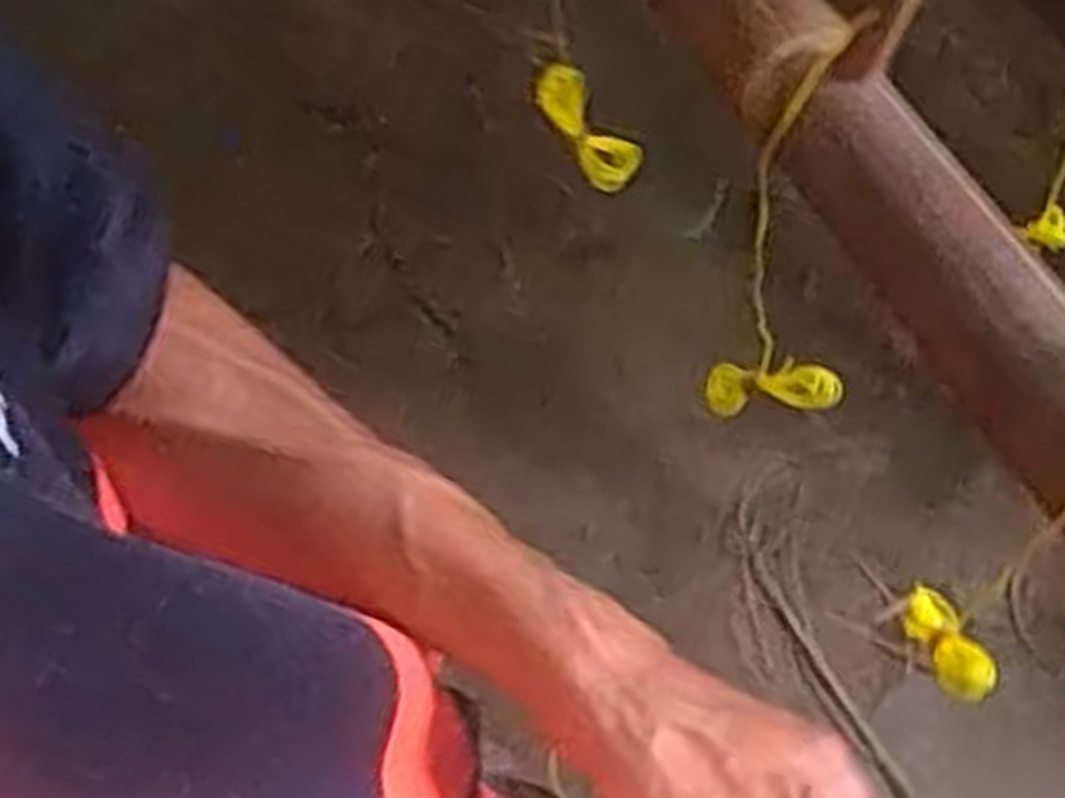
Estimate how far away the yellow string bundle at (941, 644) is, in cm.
59.9
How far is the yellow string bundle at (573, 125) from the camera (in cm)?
77.1
